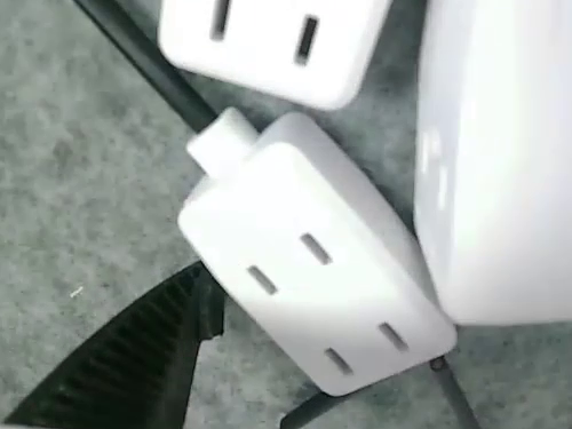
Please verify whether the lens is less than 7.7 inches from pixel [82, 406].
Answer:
yes
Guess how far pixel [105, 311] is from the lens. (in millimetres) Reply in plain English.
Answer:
The depth of pixel [105, 311] is 128 millimetres.
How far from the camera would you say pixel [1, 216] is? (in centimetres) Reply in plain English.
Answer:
From the viewpoint of this photo, pixel [1, 216] is 11.6 centimetres away.
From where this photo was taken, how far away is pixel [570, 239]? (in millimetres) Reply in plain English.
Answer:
In this image, the depth of pixel [570, 239] is roughly 73 millimetres.
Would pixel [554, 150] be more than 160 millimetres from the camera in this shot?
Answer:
no
